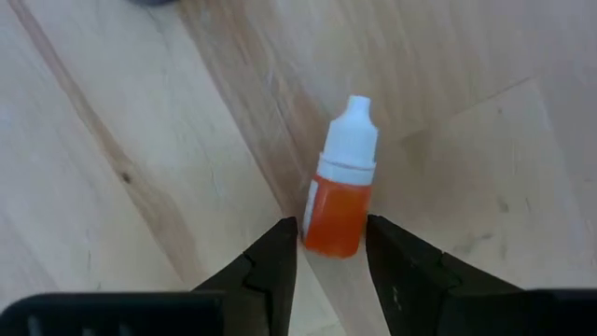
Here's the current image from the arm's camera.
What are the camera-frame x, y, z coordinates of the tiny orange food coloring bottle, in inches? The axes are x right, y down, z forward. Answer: (0.4, 0.6, 3.8)
